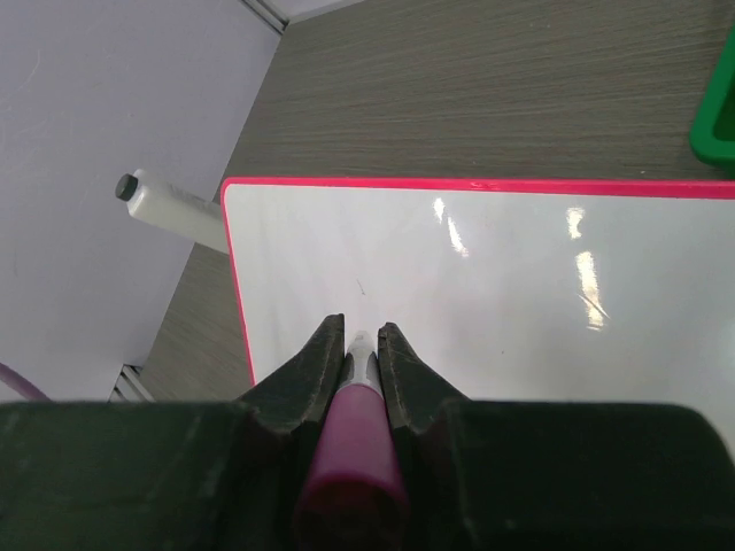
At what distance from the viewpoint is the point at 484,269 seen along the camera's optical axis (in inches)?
9.03

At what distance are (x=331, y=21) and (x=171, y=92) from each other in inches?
12.02

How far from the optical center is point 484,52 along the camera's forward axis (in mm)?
488

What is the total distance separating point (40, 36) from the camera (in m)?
0.649

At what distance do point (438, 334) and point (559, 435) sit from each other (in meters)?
0.231

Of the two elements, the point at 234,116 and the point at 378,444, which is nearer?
the point at 378,444

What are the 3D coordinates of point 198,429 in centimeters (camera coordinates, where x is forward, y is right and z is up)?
(3.5, -1.3, -1.2)

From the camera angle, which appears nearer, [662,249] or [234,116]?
[662,249]

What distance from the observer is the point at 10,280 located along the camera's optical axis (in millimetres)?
693

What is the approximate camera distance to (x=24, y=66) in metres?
0.646

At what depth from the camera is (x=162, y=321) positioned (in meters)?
0.863

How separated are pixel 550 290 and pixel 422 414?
0.157 metres

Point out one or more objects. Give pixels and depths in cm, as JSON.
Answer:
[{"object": "faint short stroke", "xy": [362, 288], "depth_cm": 30.0}, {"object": "pink marker", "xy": [350, 454], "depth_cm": 6.5}]

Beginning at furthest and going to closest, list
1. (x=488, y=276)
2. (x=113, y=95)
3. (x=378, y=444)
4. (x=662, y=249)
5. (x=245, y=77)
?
(x=245, y=77) > (x=113, y=95) > (x=488, y=276) > (x=662, y=249) > (x=378, y=444)

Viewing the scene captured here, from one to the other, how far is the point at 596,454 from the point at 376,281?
0.837 ft

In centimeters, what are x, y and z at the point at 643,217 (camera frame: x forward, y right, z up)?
(17.4, 10.7, 2.2)

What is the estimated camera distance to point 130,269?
0.805 m

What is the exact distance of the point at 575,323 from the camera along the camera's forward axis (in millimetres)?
209
